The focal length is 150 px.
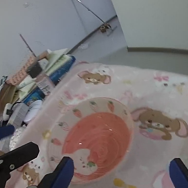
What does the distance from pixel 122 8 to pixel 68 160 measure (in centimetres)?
178.2

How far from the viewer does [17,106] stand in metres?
0.368

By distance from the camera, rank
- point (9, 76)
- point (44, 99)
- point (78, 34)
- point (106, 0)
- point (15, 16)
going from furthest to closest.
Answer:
point (106, 0), point (78, 34), point (15, 16), point (9, 76), point (44, 99)

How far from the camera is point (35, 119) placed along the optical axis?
1.014ft

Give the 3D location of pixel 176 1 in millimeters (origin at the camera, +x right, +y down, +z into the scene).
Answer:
(716, -948, 1079)

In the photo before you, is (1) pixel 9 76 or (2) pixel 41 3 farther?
(2) pixel 41 3

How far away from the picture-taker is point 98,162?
0.663 ft

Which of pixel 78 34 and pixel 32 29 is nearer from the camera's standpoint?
pixel 32 29

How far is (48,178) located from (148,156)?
0.491ft

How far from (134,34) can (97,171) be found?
180.0 centimetres

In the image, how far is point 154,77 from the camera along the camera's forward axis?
0.288 metres

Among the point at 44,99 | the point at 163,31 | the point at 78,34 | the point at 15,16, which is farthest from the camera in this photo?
the point at 78,34

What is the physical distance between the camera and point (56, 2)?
2279 mm

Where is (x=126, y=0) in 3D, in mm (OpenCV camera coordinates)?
(297, -1062, 1396)

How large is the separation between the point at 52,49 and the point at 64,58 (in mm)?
2222

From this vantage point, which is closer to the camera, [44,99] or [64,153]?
[64,153]

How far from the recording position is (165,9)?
121.6cm

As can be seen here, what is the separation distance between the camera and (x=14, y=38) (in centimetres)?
191.3

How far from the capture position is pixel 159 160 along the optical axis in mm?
169

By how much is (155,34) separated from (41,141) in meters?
1.665

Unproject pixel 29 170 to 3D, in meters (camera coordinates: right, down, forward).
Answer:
(-0.138, 0.147, 0.255)

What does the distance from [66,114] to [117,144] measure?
92mm

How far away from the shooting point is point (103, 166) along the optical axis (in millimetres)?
193
